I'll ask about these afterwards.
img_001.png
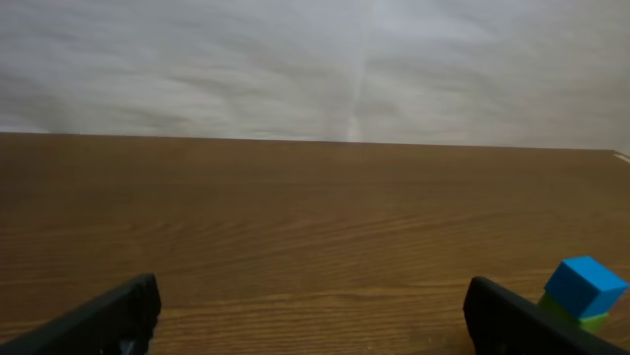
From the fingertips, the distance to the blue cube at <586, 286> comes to 200 mm.
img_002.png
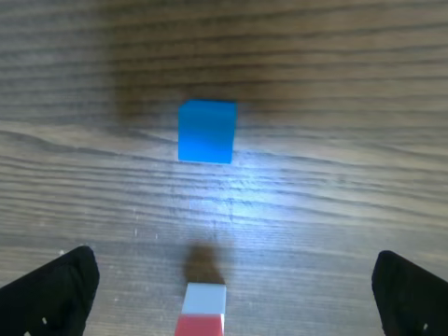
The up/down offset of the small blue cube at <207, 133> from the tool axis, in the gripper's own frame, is 21 mm up.
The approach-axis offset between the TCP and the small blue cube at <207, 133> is 64 mm.
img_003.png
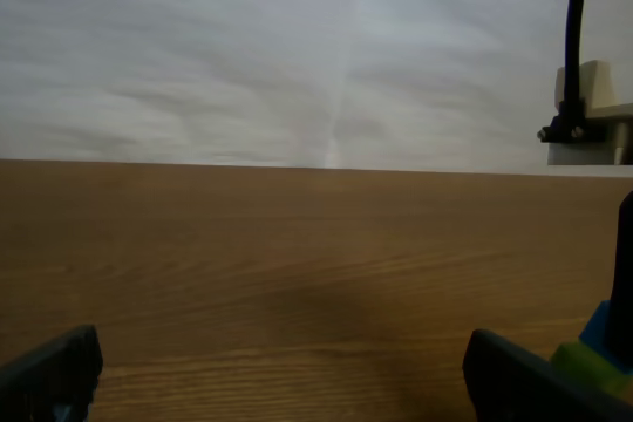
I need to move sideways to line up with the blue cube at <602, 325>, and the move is 165 mm right.
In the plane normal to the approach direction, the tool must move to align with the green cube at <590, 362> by 164 mm right and 90 mm down.
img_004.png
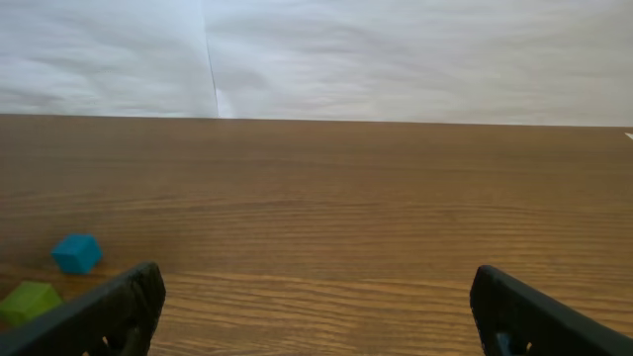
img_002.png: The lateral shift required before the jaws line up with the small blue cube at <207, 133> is 14 mm left.
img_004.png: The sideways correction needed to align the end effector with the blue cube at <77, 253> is 230 mm left.
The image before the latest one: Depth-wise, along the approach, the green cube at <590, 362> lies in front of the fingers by 86 mm.
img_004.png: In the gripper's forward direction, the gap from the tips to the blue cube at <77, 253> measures 160 mm.
